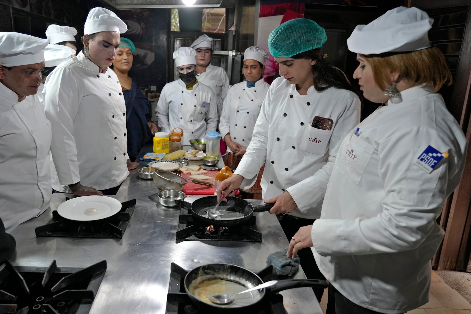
The estimated length of the white chef hat near x=393, y=33 is 0.3 m.
Based on the photo, the length of the metal spoon near x=231, y=298 is estimated at 0.2 m.
Depth comparison of the metal spoon near x=231, y=298 and the white ceramic plate near x=89, y=206: the farther is the white ceramic plate.
In camera coordinates, the frying pan near x=234, y=284 has a depth of 1.4 m.
The distance between the camera and the white chef hat near x=393, y=33 comes out to 1.3 m.
The estimated length of the white ceramic plate near x=89, y=206 is 0.3 m.
Lengthwise, the frying pan near x=234, y=284 comes in at around 0.4 m.
